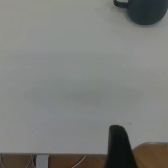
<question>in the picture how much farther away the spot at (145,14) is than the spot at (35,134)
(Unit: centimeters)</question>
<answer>The difference in camera distance, the spot at (145,14) minus the spot at (35,134), is 7.8 centimetres.</answer>
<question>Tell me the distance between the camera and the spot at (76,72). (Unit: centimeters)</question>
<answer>The estimated depth of the spot at (76,72) from the camera is 53.3 centimetres.</answer>
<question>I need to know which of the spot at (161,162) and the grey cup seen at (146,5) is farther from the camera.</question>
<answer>Out of the spot at (161,162) and the grey cup seen at (146,5), the one further from the camera is the spot at (161,162).</answer>
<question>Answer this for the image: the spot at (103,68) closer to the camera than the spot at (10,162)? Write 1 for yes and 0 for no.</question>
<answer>1</answer>
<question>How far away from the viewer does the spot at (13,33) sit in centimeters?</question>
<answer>The estimated depth of the spot at (13,33) from the camera is 57.9 centimetres.</answer>
